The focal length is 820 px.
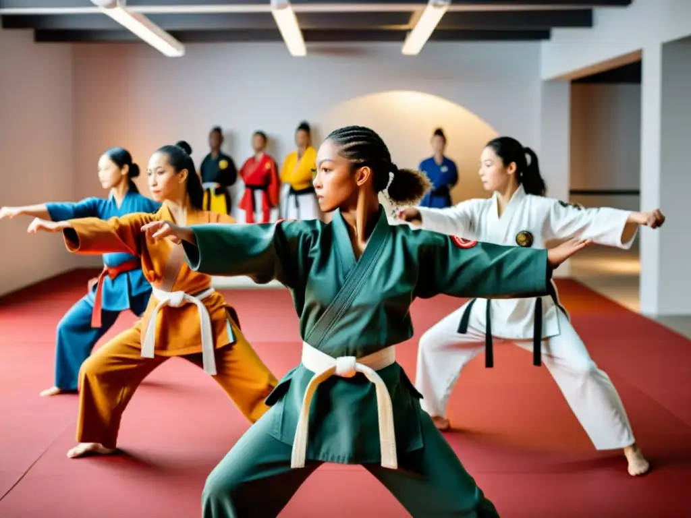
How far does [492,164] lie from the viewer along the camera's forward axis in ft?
10.2

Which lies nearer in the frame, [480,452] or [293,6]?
[480,452]

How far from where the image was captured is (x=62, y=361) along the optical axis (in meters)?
3.81

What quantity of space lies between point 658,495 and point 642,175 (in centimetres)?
389

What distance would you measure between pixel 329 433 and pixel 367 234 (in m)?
0.46

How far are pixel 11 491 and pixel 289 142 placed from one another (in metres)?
6.24

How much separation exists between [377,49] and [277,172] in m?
1.66

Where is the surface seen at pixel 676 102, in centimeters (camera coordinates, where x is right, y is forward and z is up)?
(234, 577, 111)

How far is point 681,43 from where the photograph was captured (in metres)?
5.66

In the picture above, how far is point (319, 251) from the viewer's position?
1.80m

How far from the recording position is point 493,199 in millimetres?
3182

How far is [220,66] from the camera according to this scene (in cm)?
852

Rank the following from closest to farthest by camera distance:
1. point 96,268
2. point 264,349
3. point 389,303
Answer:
point 389,303
point 264,349
point 96,268

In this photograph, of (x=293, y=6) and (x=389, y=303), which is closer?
(x=389, y=303)

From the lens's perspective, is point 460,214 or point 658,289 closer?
point 460,214

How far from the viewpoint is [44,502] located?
2.57m

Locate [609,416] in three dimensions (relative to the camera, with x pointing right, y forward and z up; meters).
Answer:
(0.92, 2.85, -0.55)

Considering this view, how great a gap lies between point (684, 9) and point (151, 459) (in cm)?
439

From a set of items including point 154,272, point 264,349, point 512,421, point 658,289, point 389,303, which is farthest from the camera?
point 658,289

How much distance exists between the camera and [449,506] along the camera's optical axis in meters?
1.77

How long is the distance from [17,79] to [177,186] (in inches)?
194

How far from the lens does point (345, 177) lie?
1849 mm

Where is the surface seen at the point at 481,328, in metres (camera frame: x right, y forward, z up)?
(0.52, 3.12, -0.27)
